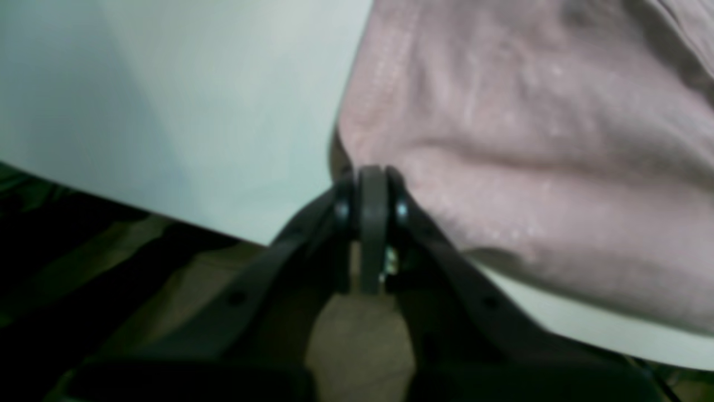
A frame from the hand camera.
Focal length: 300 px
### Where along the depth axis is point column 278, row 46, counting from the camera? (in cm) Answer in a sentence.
Relative to the camera, point column 278, row 46 sits at a depth of 11.3 centimetres.

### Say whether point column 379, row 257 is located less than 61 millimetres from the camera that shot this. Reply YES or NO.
NO

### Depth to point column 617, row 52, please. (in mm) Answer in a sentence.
Point column 617, row 52 appears at a camera distance of 118 millimetres.

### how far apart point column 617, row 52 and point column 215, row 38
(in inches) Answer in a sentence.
Point column 617, row 52 and point column 215, row 38 sit about 6.2 inches from each other.

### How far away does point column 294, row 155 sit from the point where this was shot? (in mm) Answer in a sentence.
Relative to the camera, point column 294, row 155 sits at a depth of 125 millimetres.

